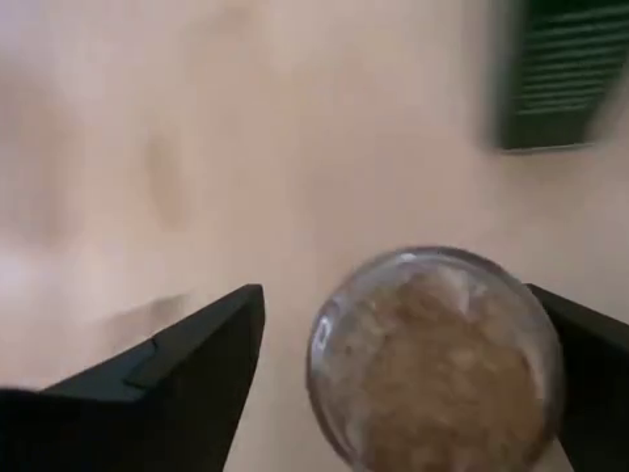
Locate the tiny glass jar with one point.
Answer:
(433,354)

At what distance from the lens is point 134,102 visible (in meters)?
0.172

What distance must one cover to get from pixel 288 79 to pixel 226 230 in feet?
0.187

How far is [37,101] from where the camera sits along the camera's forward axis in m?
0.192

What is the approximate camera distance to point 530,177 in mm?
114

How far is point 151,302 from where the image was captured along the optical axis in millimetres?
147

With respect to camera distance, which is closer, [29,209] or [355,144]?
[355,144]

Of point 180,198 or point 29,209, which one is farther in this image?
point 29,209

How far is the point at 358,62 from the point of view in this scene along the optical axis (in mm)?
142

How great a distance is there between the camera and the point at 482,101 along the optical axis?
0.124 m

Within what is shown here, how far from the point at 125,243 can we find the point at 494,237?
0.124 metres

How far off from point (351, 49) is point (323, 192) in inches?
2.03

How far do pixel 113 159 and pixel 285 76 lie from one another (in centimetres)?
7.3

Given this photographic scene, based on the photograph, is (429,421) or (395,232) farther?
(395,232)

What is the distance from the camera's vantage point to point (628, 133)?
10.8 cm

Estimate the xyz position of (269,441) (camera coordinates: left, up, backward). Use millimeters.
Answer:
(13, -58, -122)

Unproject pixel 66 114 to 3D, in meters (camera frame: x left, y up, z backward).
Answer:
(0.102, 0.050, -0.184)

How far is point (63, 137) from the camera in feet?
0.595
